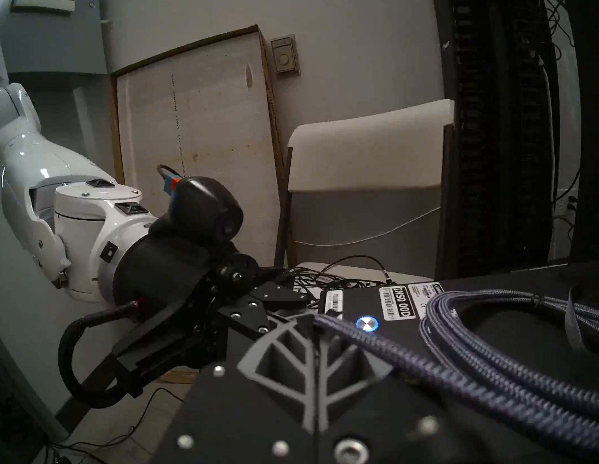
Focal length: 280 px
- Would you say the surface at [322, 267] lies more than 38 cm from where the camera is? Return a boolean.
- True
- what depth is the surface at [372, 155] at
- Approximately 72.5 cm
- What's nearer the camera in this picture, the surface at [439, 315] or the surface at [209, 405]?
- The surface at [209, 405]
- Tell me the distance between the surface at [372, 155] and the surface at [120, 165].
- Approximately 93.5 cm
- Calculate the distance from the surface at [322, 267] to the surface at [348, 7].
- Approximately 88.7 cm
- The surface at [209, 405] to the surface at [476, 309], how far?
- Approximately 22.0 cm
